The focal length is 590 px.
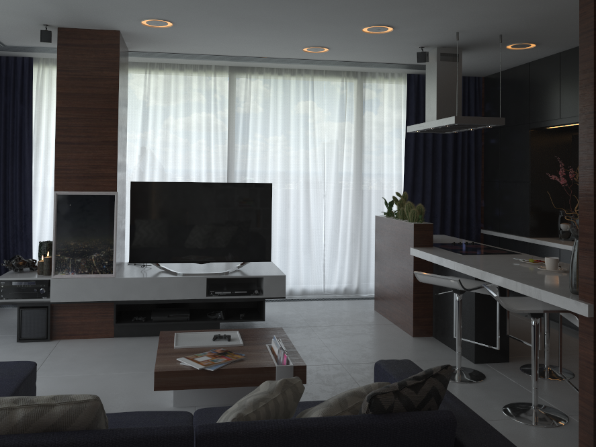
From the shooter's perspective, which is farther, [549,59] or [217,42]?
[549,59]

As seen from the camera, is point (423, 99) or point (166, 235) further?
point (423, 99)

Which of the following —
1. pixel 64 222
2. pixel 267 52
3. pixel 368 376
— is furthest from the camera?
pixel 267 52

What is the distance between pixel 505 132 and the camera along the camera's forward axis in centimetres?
648

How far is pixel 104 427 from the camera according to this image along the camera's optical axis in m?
1.90

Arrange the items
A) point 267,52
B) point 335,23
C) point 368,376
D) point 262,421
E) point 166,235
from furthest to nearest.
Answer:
1. point 267,52
2. point 166,235
3. point 335,23
4. point 368,376
5. point 262,421

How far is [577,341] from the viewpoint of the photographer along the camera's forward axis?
5.17m

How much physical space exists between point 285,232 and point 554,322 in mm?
2824

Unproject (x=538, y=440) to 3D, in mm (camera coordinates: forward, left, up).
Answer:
(3240, -1245, -1116)

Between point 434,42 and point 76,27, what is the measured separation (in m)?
3.05

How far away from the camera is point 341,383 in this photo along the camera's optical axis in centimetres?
403

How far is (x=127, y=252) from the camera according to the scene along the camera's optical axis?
643 centimetres

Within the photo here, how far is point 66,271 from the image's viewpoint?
4832mm

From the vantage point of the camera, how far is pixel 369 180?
22.4ft

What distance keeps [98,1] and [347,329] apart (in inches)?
133

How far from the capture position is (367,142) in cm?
680

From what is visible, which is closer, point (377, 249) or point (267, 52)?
point (267, 52)

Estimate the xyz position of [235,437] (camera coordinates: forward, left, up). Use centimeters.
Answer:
(182, 19, -63)

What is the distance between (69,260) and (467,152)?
15.1 feet

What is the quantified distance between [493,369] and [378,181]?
2.92 metres

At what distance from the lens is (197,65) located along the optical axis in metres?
6.41

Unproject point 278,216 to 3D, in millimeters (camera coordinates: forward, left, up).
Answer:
(6711, 220, 79)

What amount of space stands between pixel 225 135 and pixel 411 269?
2.60 m
